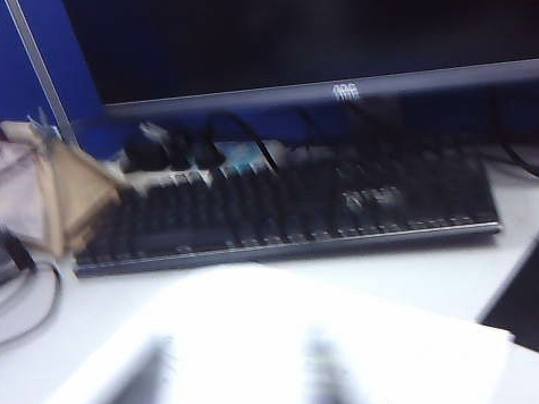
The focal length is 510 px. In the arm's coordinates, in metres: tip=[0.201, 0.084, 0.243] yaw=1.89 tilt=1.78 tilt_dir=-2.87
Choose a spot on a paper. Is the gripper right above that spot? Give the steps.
Paper: at (291, 314)
Where the gripper would land: below the picture
Error right in the picture: about -0.044 m
Error up in the picture: about 0.283 m
Picture right, in the arm's axes = (cos(yaw), sin(yaw)) = (cos(1.89), sin(1.89)) = (-0.314, 0.949)
Picture up, in the arm's axes = (-sin(yaw), cos(yaw)) = (-0.949, -0.314)
Move = error right * picture right + error up * picture up = -0.044 * (-0.314, 0.949) + 0.283 * (-0.949, -0.314) = (-0.255, -0.131) m
Goal = tip + move = (0.201, 0.084) + (-0.255, -0.131) = (-0.054, -0.047) m
Distance to move = sqrt((-0.255)^2 + (-0.131)^2) = 0.287 m
Lined up (within 0.02 m)? 0.287 >= 0.02, so no
